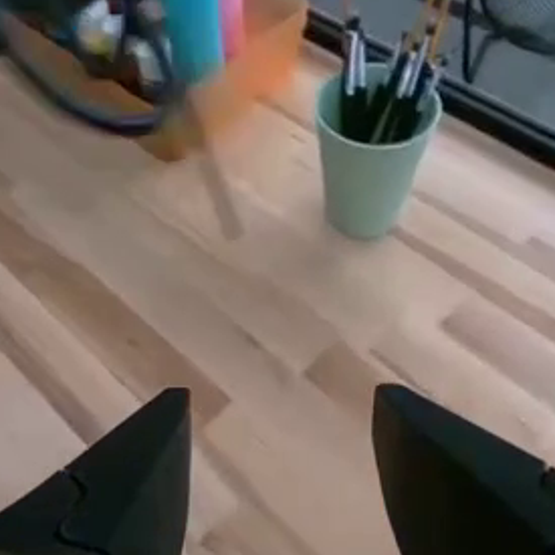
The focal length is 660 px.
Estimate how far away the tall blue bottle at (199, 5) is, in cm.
50.4
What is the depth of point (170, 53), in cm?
53.6
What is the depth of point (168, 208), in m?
0.531
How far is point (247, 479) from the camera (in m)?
0.402
